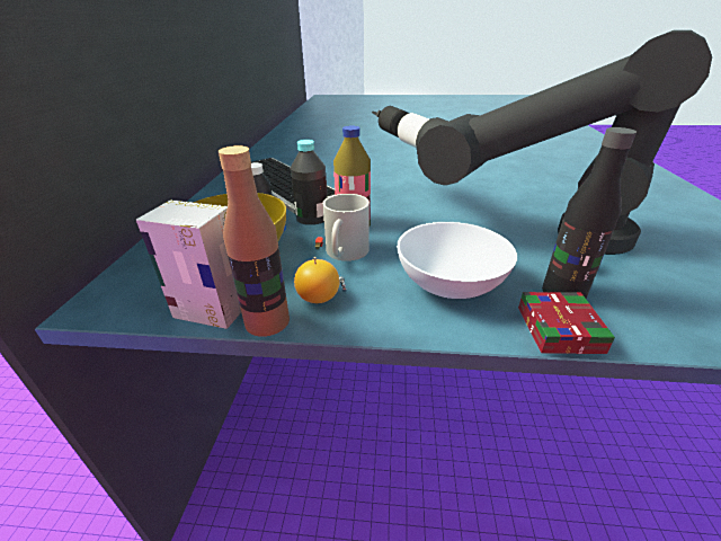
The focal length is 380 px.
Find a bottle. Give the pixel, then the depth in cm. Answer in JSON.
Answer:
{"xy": [309, 184], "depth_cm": 70.8}

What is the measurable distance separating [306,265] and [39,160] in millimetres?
428

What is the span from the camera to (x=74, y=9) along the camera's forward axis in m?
0.60

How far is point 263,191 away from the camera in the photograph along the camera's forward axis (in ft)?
2.30

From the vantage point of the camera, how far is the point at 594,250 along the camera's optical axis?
0.48 meters

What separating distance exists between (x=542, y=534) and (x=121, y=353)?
1069 millimetres

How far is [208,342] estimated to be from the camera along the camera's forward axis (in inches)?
19.31

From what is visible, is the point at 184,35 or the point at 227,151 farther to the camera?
the point at 184,35

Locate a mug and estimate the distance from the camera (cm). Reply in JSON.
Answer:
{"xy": [347, 227], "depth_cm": 60.5}

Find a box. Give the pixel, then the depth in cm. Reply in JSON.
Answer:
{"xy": [564, 324], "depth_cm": 45.8}

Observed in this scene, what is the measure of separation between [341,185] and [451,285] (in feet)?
0.98

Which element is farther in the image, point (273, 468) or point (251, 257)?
point (273, 468)

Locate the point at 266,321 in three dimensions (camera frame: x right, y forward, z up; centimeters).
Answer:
(-11.9, 47.6, -6.5)

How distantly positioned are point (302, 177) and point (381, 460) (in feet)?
2.79

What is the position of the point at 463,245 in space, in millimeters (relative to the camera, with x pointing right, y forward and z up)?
(169, 618, 42)

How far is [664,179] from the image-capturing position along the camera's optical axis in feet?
3.08

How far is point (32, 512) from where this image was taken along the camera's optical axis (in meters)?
1.00

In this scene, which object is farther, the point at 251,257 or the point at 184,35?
the point at 184,35

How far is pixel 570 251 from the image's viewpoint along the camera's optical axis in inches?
19.61

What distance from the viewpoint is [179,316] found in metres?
0.52
